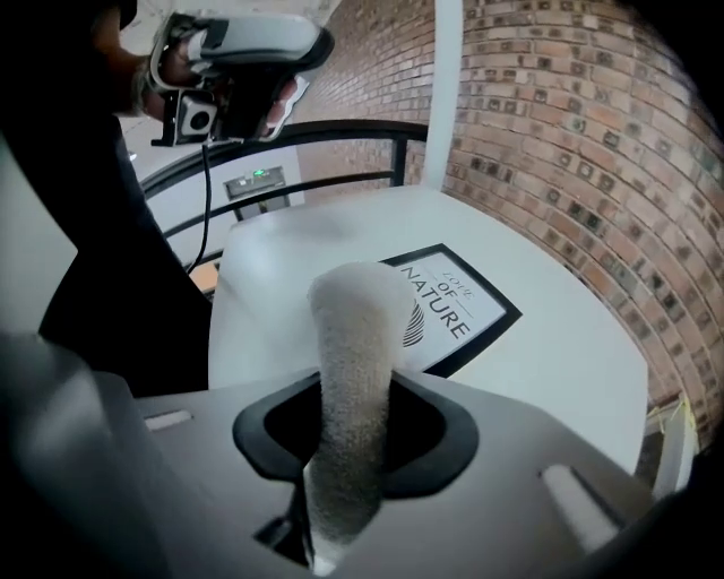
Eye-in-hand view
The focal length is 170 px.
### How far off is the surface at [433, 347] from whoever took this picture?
14.4 centimeters

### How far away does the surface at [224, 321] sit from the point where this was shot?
15.8 centimeters

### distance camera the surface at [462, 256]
23.9 centimeters

